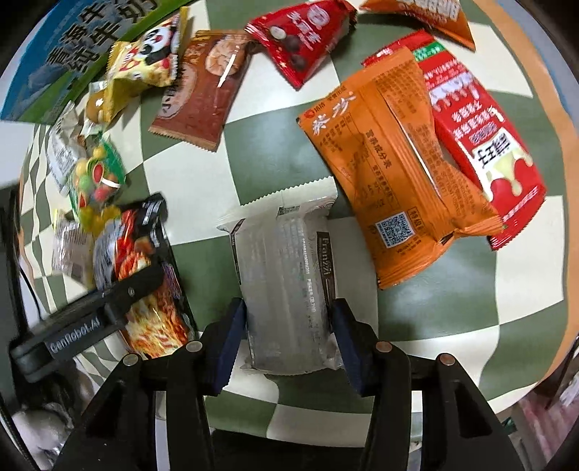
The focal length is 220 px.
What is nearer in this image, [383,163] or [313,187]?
[383,163]

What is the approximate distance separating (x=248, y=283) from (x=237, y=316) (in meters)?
0.017

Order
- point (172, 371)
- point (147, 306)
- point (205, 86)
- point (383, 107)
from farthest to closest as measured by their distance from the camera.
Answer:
point (147, 306)
point (205, 86)
point (383, 107)
point (172, 371)

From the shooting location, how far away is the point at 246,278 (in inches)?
4.26

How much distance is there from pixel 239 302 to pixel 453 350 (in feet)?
0.471

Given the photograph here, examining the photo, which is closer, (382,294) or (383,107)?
(383,107)

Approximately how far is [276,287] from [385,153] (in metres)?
0.083

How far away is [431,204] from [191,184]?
0.143 meters

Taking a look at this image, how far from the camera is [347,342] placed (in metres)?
0.078

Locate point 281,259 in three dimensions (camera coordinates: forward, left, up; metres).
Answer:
(0.102, 0.003, -0.007)

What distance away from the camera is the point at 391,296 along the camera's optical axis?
117 millimetres

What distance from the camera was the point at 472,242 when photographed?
0.321 ft

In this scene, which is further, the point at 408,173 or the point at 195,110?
the point at 195,110

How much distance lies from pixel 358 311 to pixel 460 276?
0.068 m

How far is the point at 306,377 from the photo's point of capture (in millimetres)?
146

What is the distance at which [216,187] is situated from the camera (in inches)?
5.24

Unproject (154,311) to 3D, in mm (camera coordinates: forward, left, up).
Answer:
(134, 95, -47)

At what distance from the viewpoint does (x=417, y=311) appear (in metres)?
0.113

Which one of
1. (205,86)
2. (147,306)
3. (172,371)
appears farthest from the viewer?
(147,306)

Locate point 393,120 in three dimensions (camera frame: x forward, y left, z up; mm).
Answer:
(89, -52, 61)

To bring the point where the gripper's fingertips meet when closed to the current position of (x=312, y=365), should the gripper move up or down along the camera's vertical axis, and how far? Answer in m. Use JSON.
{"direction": "down", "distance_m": 0.022}

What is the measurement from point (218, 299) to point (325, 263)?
0.084 meters

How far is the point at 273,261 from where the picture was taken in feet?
0.341

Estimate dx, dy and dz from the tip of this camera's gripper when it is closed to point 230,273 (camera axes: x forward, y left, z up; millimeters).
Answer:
(13, 39, 18)

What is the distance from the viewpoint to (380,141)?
0.306 feet

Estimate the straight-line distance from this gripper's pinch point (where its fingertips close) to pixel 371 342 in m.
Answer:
0.065

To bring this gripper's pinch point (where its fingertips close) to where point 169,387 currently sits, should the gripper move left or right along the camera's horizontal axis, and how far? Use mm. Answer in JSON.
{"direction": "left", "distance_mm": 34}
